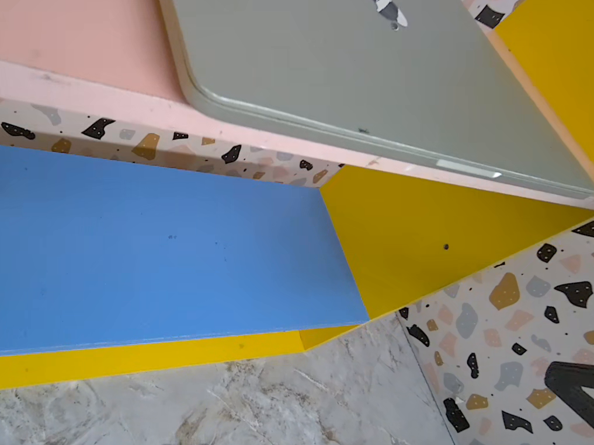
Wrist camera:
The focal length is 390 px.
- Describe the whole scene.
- A closed grey laptop sits on a pink surface at the top of the view, with a blue shelf and yellow panels below it. Behind and to the right are pale surfaces with a terrazzo pattern of black, tan, grey and pink chips. A marbled grey-and-white surface shows at the bottom, and part of a dark gripper pokes in at the lower right.
- Pixel column 2, row 423 is further than the laptop at column 334, row 34 by how much (cm)? Tell me briefly.
- Just about 14.1 cm.
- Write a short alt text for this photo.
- A closed grey laptop rests on a pink surface above a blue shelf with yellow panels, against a terrazzo-patterned background.
- Next: pixel column 54, row 360 or pixel column 370, row 230, which is closer to the camera? Tell me briefly.
- Should be pixel column 54, row 360.
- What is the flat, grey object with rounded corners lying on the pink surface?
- It appears to be a closed laptop.
